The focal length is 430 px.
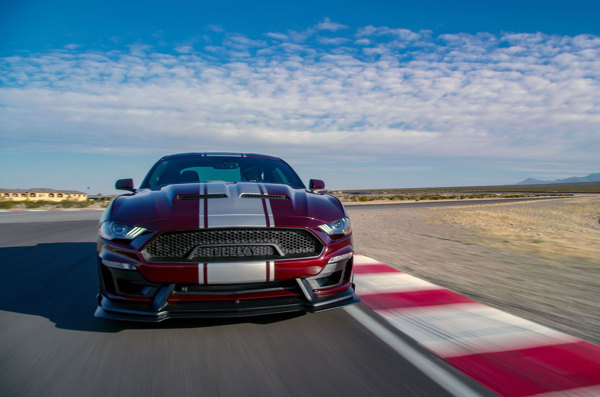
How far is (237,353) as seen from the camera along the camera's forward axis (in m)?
2.76

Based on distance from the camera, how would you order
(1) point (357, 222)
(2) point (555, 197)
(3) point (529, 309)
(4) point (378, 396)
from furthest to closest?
(2) point (555, 197)
(1) point (357, 222)
(3) point (529, 309)
(4) point (378, 396)

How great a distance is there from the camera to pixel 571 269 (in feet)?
20.2

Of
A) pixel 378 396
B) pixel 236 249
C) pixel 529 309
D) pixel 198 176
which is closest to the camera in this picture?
pixel 378 396

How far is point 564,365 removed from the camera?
2.59 meters

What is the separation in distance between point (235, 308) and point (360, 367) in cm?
89

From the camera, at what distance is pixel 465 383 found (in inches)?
92.2

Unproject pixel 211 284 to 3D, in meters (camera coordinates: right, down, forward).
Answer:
(-0.59, 0.57, 2.86)

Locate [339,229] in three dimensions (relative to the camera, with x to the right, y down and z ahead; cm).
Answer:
(31, 24, 339)

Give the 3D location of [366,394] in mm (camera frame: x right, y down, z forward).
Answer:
(343, 1020, 2232)

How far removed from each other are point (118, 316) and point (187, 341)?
19.3 inches

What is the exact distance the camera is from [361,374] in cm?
247

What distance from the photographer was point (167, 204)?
3.19m

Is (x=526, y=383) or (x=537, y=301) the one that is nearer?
(x=526, y=383)

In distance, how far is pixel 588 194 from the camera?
72125mm

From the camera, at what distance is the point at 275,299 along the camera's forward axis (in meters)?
2.99

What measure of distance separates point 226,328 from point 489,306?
235 centimetres

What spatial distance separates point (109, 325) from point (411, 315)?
2.38 meters

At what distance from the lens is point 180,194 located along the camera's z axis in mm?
3426

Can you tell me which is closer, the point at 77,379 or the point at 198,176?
the point at 77,379

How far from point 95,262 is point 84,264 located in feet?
0.56

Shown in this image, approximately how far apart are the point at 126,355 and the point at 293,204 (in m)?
1.57
